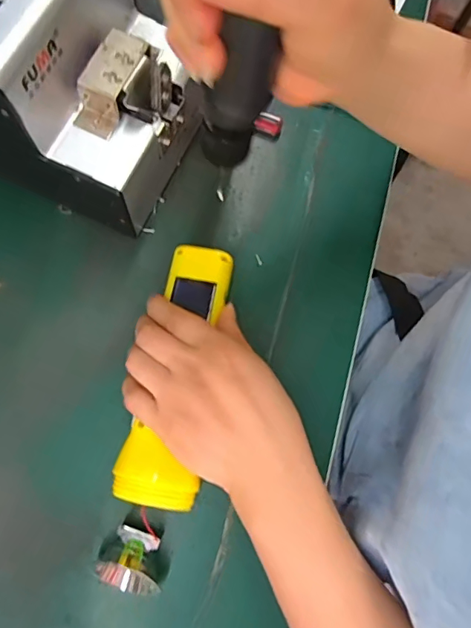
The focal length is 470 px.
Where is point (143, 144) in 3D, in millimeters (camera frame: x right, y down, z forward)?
(-59, -108, 288)

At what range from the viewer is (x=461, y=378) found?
0.228 metres

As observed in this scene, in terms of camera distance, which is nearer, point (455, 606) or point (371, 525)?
point (455, 606)

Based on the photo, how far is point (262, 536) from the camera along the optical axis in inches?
10.40

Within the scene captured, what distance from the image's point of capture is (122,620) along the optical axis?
30.2cm

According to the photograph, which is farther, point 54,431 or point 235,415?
point 54,431

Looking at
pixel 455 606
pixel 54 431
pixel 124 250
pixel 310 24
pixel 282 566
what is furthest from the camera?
pixel 124 250

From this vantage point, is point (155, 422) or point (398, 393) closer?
point (155, 422)

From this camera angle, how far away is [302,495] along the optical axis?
10.43 inches

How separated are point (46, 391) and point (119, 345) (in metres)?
0.058

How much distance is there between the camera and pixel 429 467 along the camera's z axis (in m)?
0.226

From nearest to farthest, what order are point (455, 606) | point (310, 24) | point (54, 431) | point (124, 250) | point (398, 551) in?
point (310, 24) → point (455, 606) → point (398, 551) → point (54, 431) → point (124, 250)

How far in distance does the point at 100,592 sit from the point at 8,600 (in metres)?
0.055

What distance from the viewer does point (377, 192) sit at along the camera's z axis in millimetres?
377

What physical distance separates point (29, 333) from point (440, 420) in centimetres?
26.6

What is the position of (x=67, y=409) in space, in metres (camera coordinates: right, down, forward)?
(-0.114, 0.063, 0.319)

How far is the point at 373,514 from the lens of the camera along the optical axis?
10.77 inches

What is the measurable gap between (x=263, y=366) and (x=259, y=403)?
2.5cm

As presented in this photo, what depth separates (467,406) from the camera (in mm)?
220

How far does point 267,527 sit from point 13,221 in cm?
27.6

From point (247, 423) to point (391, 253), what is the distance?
0.996 m

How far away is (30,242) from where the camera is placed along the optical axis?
348 millimetres

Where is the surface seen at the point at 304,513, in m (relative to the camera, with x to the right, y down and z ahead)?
(0.035, 0.104, 0.261)
